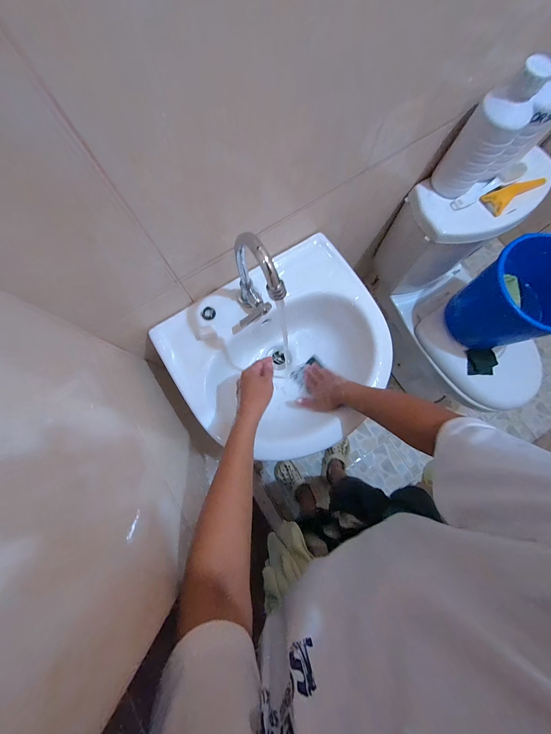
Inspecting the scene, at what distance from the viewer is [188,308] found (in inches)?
21.07

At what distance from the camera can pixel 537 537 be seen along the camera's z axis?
0.598 feet

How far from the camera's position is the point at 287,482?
3.825 feet

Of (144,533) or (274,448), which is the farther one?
(274,448)

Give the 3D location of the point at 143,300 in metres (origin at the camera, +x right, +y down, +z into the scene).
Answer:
(-0.236, -0.119, 0.478)

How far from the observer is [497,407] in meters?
0.87

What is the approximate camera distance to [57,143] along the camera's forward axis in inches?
11.67

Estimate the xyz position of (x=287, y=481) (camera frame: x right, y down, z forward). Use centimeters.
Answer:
(5.4, 49.9, 116.5)

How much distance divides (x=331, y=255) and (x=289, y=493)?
987mm

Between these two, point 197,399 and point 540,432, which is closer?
point 197,399

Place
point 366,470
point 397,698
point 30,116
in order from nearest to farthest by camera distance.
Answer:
1. point 397,698
2. point 30,116
3. point 366,470

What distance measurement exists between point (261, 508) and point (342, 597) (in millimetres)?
970

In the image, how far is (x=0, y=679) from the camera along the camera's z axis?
138 millimetres

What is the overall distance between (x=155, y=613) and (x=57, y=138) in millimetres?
499

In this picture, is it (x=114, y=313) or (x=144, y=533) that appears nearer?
(x=144, y=533)

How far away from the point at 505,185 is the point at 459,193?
0.505 ft

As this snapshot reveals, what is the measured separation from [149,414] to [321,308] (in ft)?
1.39

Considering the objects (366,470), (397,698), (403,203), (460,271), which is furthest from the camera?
(366,470)

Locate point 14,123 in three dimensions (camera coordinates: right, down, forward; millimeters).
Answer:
(-259, -242, 265)

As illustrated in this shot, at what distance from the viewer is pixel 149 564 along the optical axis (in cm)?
27.0

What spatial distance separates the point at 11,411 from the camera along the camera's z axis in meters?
0.24

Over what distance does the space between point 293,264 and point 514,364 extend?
80.2cm

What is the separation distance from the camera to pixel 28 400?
0.26 metres
